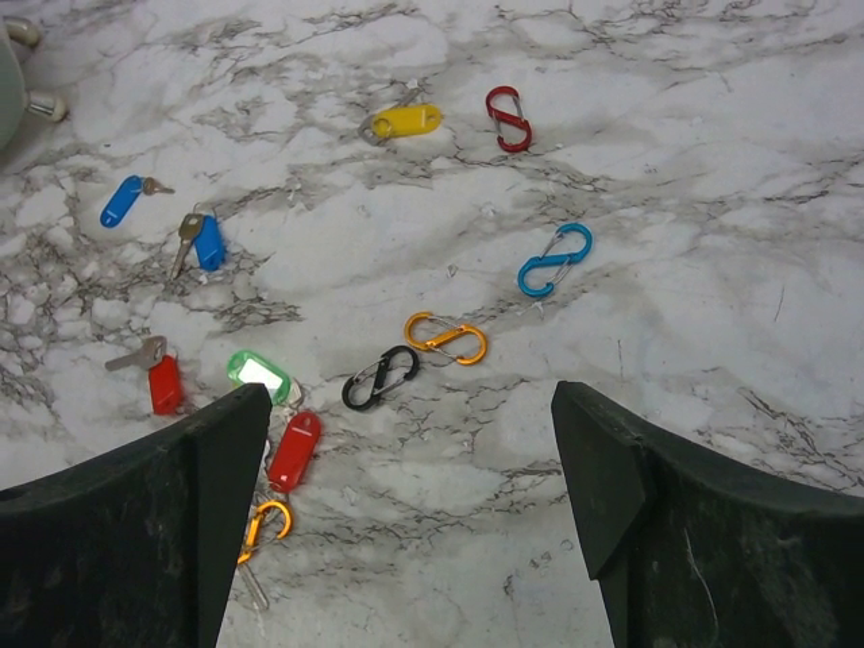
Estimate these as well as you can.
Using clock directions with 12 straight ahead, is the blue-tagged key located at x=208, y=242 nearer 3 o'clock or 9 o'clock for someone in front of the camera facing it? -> 3 o'clock
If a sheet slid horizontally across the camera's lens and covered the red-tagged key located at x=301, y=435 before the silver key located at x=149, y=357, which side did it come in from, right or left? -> Right
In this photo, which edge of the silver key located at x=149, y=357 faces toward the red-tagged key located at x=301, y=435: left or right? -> Right
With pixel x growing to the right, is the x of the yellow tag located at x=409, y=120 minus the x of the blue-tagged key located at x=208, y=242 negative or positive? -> Positive
